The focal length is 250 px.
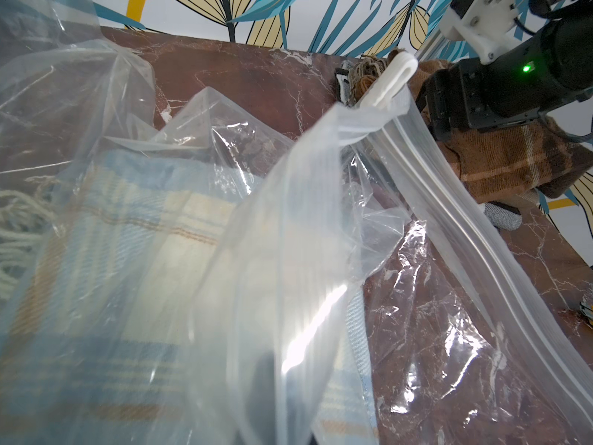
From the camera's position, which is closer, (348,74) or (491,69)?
(491,69)

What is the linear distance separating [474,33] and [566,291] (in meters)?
0.41

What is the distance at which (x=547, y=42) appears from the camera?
8.89 inches

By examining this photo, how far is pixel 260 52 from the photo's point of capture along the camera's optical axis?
1.357 feet

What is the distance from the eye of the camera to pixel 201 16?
37.2 centimetres

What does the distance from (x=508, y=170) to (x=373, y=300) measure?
0.28 m

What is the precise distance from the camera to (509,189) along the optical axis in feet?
1.23

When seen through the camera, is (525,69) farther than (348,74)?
No

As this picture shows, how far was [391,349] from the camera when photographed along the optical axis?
25.5cm

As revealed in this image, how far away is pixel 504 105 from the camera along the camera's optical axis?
0.27 meters

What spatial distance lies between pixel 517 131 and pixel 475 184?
9.3cm

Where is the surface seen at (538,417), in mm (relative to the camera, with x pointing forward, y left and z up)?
(292, -257, -195)

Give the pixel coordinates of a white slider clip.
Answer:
[393,79]

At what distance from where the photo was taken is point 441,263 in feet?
1.14

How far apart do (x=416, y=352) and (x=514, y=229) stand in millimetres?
347

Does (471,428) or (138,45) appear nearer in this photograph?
(471,428)

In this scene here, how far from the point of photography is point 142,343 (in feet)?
0.44

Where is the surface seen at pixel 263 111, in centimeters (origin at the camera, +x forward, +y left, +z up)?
(34.5, 4.8, 14.6)
